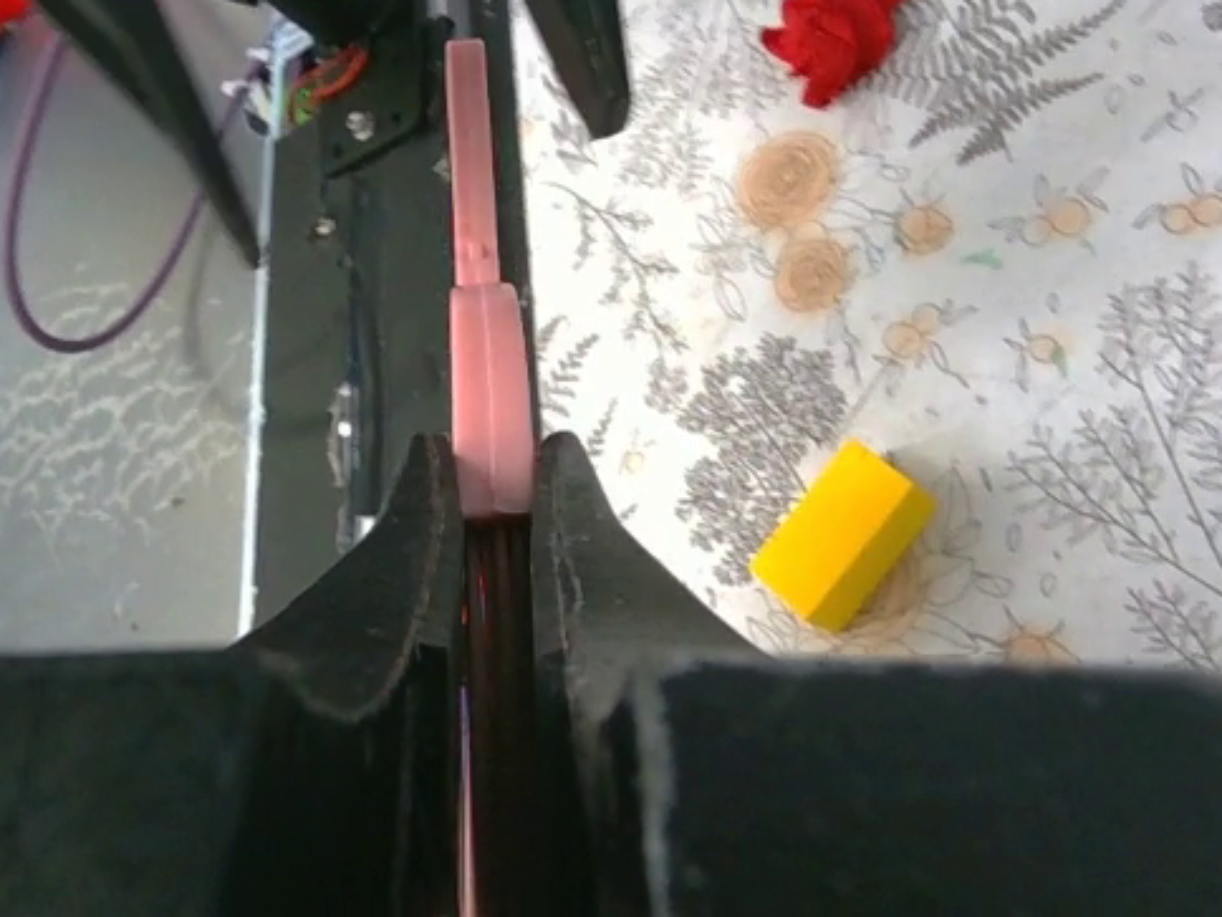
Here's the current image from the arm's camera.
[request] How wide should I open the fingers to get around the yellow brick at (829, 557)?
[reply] 3.0cm.
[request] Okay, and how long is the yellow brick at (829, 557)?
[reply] 4.9cm.
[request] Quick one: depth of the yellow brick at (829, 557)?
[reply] 31.2cm.
